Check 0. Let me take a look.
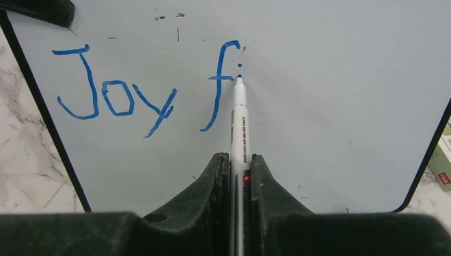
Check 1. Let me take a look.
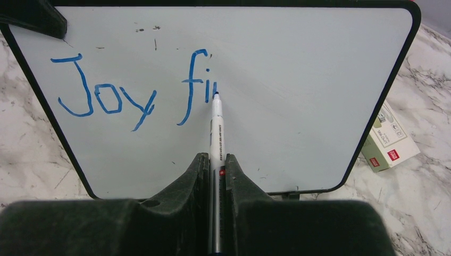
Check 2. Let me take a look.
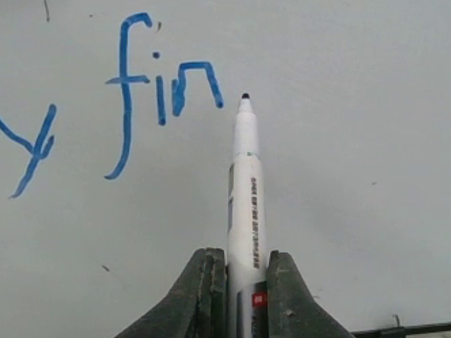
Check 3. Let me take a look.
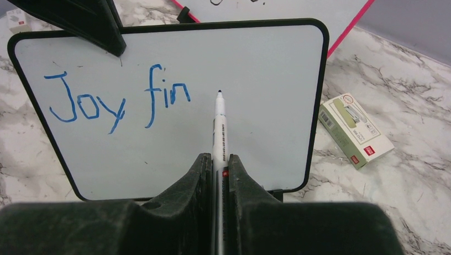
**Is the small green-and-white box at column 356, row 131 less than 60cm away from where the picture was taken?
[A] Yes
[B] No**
A

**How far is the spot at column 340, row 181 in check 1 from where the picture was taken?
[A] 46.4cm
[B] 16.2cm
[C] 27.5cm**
C

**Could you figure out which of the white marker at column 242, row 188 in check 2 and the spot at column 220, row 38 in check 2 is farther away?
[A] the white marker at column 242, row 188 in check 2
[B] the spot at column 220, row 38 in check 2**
B

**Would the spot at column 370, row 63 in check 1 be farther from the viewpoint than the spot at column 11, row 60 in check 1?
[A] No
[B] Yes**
A

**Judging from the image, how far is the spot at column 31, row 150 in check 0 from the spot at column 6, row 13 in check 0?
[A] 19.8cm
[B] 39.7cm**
A

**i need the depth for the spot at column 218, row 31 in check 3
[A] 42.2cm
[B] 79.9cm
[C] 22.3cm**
C

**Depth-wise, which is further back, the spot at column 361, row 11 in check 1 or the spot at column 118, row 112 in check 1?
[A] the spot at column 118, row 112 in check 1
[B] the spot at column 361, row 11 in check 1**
A

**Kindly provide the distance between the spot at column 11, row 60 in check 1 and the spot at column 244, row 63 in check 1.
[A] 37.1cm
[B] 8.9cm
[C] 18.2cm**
A

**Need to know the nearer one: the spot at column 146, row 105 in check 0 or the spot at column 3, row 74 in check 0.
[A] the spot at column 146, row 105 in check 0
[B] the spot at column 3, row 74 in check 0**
A

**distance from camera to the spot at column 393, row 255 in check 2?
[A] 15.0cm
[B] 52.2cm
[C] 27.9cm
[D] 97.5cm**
C

